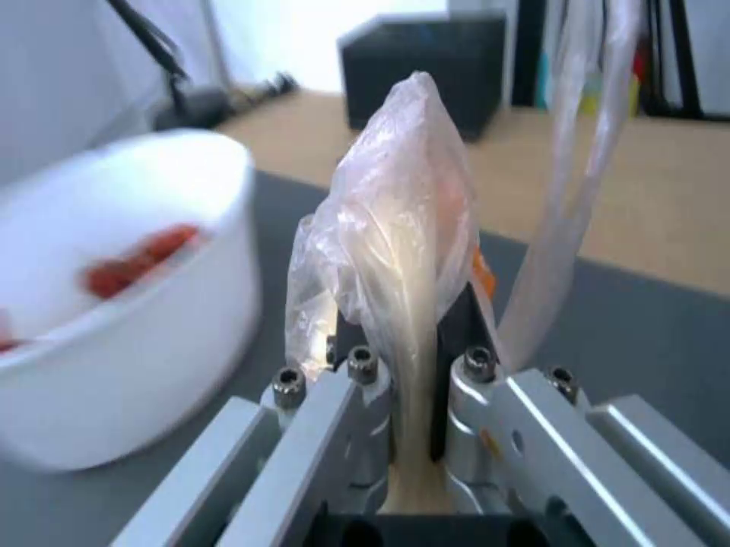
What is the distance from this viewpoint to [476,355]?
0.098 m

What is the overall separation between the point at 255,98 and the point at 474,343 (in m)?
0.698

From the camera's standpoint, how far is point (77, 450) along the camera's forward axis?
23.2cm

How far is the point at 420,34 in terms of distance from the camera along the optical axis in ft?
1.609

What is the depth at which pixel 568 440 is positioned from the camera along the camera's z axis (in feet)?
0.216

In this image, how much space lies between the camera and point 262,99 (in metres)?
0.711

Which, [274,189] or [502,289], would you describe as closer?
[502,289]

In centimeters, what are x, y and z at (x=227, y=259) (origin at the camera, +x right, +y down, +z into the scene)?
(-9.1, -0.8, 24.2)

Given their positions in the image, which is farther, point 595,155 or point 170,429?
point 595,155

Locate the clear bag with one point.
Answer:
(395,229)

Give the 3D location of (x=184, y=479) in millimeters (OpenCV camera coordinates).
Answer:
(-32, 27, 65)

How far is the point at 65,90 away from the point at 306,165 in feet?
2.472

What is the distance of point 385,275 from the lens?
0.108 meters

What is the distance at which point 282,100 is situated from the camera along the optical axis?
2.329 feet

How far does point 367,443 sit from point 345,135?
0.502 m

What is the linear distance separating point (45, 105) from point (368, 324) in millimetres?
1064

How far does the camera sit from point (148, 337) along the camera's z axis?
205 mm

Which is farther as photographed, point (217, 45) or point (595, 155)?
point (217, 45)
